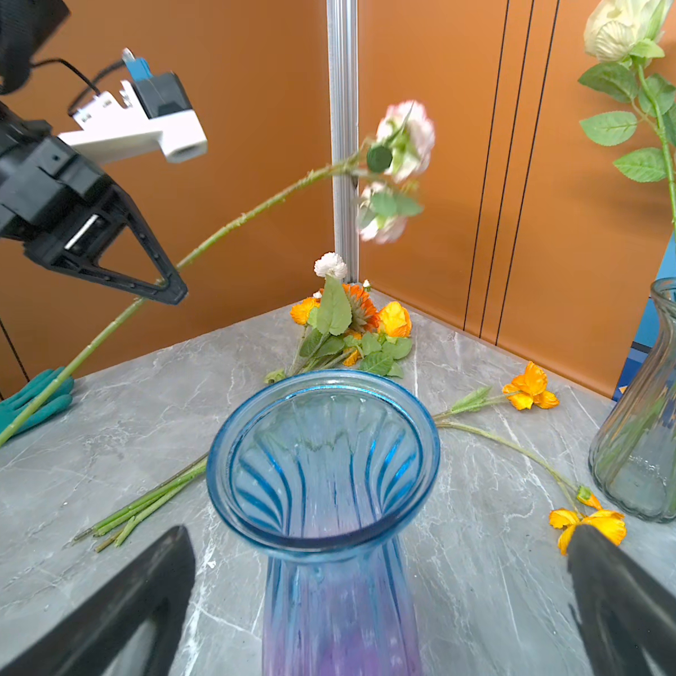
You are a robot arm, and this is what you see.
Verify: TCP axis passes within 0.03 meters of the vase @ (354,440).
nope

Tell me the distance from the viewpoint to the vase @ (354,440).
~0.211 meters

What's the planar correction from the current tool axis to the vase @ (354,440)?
0.017 meters to the left, 0.057 meters down

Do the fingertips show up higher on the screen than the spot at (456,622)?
yep

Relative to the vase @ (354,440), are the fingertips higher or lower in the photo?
lower

